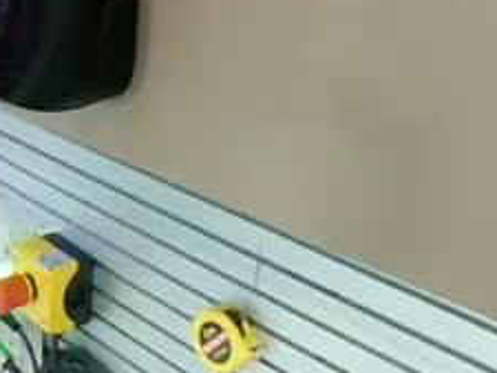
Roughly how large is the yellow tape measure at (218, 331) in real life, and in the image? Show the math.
Physical span: about 5.6 cm
Opposite edges: (205, 312), (242, 364)
Span in the image = sqrt((242 - 205)^2 + (364 - 312)^2) = 64 px
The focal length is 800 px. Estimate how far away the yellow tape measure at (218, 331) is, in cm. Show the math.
Depth = focal length * physical span / span in the image = 800 * 5.6 / 64 = 70.0 cm
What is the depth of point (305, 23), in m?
0.409
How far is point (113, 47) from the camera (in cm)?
47.7
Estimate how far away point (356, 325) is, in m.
0.611
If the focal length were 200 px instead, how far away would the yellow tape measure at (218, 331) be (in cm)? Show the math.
Depth = focal length * physical span / span in the image = 200 * 5.6 / 64 = 17.5 cm
